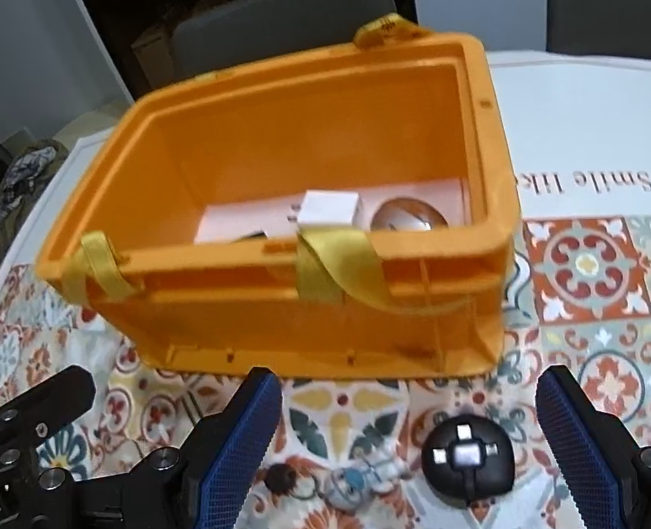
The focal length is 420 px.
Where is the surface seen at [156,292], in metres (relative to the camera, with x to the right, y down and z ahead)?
(-0.095, 0.015, 0.225)

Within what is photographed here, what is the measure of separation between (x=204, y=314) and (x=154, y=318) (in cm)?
4.9

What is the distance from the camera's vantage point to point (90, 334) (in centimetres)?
39.5

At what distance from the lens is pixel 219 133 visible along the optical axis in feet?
1.125

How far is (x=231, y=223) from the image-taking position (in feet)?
1.314

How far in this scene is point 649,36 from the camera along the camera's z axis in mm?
398

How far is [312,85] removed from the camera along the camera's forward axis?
0.295 m

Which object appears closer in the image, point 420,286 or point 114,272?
point 420,286

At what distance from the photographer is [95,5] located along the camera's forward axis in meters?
0.889

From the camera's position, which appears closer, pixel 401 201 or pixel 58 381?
pixel 58 381

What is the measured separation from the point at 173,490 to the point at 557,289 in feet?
0.941

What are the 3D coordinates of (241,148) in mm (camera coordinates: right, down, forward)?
(-75, -99, 355)

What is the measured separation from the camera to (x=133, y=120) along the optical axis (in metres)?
0.324

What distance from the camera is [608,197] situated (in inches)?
12.15

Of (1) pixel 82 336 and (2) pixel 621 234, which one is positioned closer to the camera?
(2) pixel 621 234

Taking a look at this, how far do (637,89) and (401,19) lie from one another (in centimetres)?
35.7

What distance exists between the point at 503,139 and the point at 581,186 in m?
0.203

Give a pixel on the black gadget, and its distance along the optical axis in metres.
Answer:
(468, 454), 0.211 metres

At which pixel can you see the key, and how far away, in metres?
(282, 478), 0.256 metres
